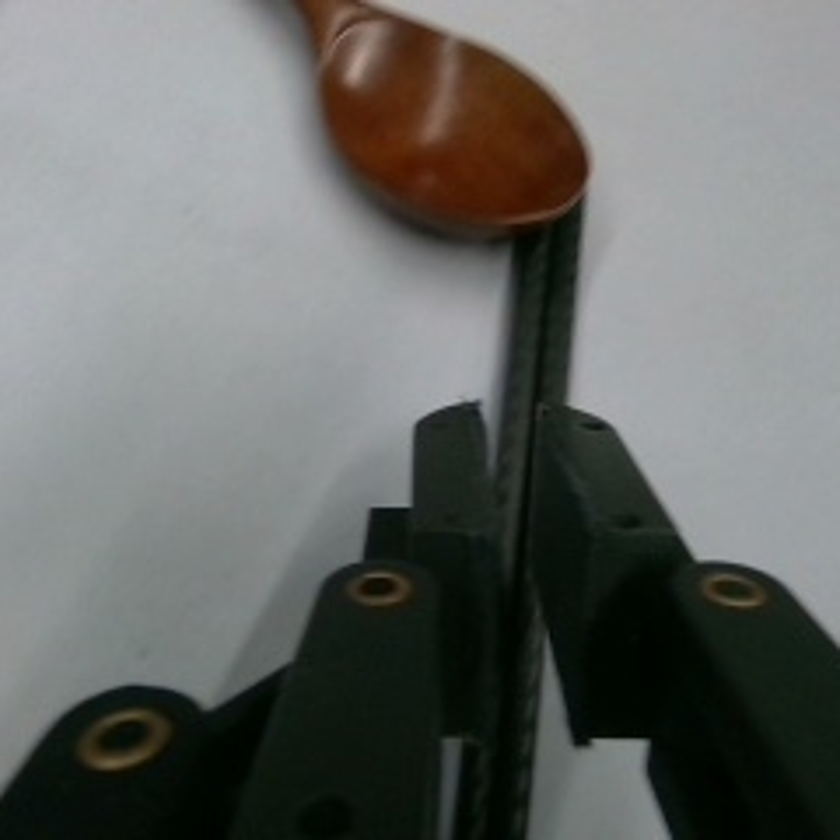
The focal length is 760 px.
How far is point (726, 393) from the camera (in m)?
0.14
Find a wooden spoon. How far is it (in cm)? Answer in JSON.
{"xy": [453, 131], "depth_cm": 15.2}
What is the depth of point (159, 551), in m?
0.12
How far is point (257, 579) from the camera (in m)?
0.12
